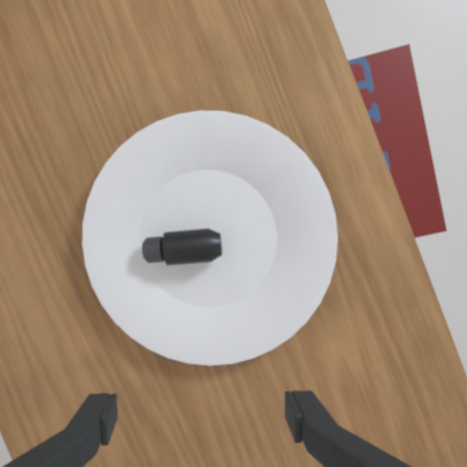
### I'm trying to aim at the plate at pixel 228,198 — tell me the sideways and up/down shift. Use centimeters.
Right by 1.8 centimetres and up by 7.5 centimetres.

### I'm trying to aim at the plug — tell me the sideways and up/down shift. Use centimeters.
Left by 0.9 centimetres and up by 4.7 centimetres.

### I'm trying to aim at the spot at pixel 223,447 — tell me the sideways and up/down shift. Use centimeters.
Right by 1.6 centimetres and down by 9.1 centimetres.

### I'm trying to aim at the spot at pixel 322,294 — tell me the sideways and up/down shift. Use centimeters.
Right by 7.4 centimetres and up by 1.9 centimetres.

